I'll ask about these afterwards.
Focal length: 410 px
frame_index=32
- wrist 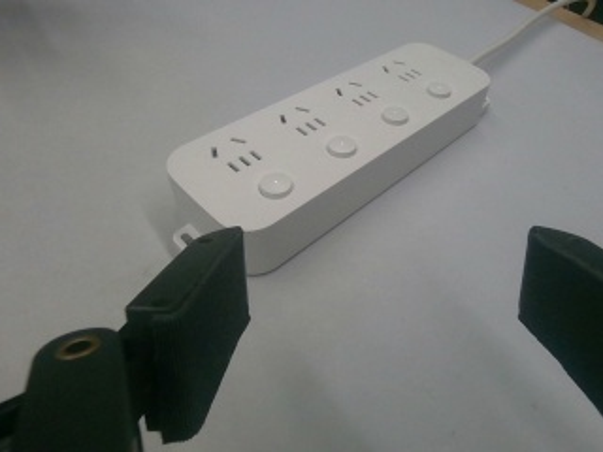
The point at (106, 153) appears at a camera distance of 24 cm.
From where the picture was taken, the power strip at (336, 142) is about 20 cm away.
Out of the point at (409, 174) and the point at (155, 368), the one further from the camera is the point at (409, 174).
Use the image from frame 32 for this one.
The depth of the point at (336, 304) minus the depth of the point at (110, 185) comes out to -4 cm.
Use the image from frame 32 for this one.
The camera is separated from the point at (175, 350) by 7 cm.
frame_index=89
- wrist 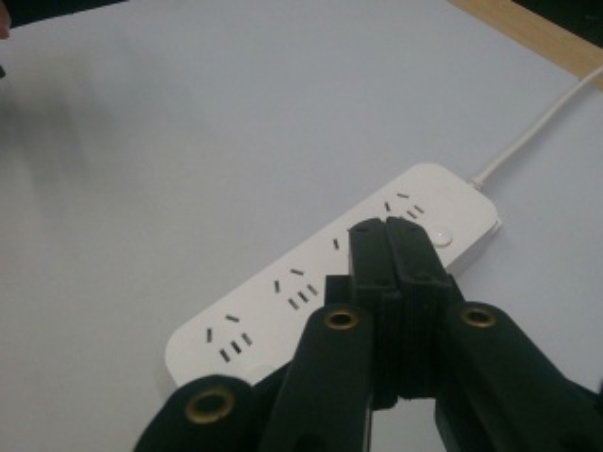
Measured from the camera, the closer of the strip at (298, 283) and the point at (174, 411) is the point at (174, 411).
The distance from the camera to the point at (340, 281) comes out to 9 cm.
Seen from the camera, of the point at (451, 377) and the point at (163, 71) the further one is the point at (163, 71).
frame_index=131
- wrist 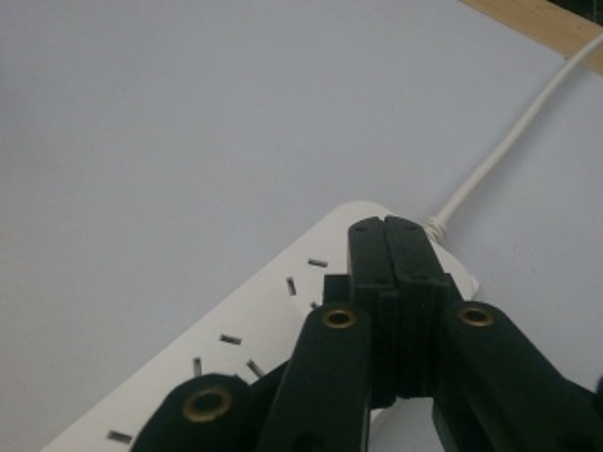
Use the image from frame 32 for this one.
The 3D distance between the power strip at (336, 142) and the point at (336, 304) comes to 8 cm.
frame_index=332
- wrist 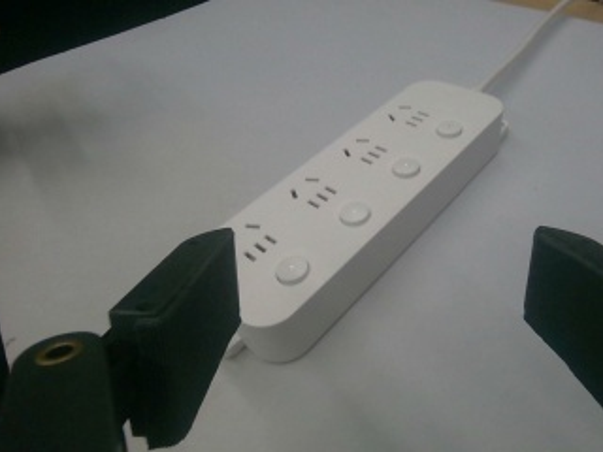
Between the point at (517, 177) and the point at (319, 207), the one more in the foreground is the point at (319, 207).
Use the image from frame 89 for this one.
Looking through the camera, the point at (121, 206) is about 31 cm away.
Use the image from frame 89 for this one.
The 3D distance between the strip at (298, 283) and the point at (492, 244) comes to 14 cm.
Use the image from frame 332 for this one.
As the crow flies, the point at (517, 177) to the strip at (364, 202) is 11 cm.
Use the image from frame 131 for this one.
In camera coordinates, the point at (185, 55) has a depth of 30 cm.
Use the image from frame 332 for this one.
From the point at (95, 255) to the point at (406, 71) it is 28 cm.
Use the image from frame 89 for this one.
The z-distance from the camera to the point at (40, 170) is 34 cm.
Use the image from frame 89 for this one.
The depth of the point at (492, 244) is 26 cm.
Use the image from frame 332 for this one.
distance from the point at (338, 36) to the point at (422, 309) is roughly 33 cm
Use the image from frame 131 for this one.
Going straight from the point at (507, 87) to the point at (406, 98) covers 7 cm.
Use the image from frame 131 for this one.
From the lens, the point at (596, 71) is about 28 cm away.
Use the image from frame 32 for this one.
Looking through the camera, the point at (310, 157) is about 19 cm away.
